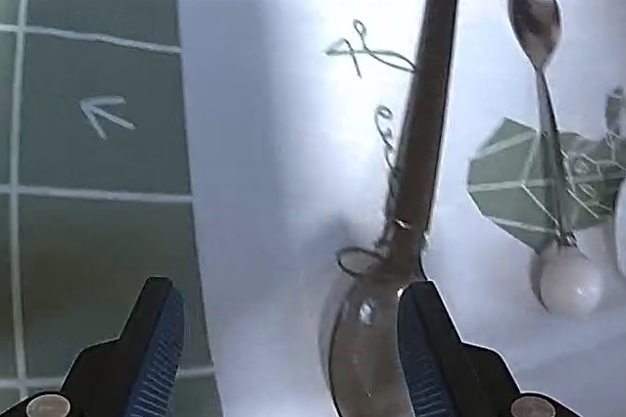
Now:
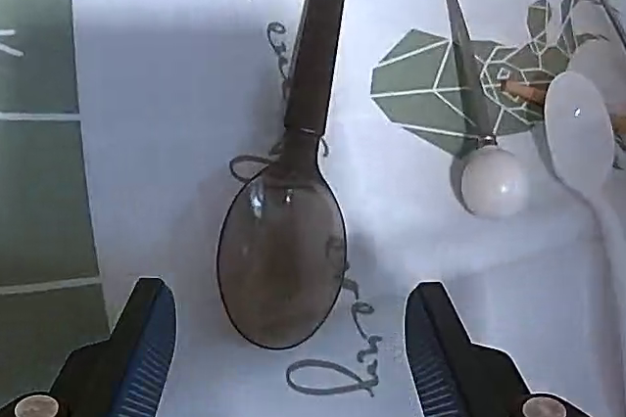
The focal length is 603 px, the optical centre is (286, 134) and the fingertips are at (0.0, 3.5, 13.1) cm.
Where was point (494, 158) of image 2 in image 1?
[571, 258]
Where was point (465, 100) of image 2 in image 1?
[548, 194]
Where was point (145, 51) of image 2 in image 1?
[255, 129]
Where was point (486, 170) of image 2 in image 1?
[564, 270]
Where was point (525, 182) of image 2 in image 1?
[599, 286]
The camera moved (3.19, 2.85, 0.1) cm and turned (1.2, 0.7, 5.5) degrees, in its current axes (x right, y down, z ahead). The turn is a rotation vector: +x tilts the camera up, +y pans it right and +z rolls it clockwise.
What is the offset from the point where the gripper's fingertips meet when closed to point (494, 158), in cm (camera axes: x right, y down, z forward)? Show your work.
Same point in image 1: (571, 258)
Lens distortion: too large to triangulate
Estimated depth ≈ 17.7 cm
Right of the camera ≈ 6.4 cm
Down from the camera ≈ 0.7 cm
Offset = (right, down, depth) - fingertips = (6.4, 0.7, 17.7) - (0.0, 3.5, 13.1) = (6.4, -2.8, 4.6) cm
Would the fingertips close on that exact spot? no
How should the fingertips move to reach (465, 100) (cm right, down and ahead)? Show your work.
Same point in image 1: (548, 194)
Lens distortion: too large to triangulate
Estimated depth ≈ 20.1 cm
Right of the camera ≈ 6.2 cm
Down from the camera ≈ -1.2 cm
Offset = (right, down, depth) - fingertips = (6.2, -1.2, 20.1) - (0.0, 3.5, 13.1) = (6.2, -4.7, 7.0) cm
Would the fingertips close on that exact spot? no
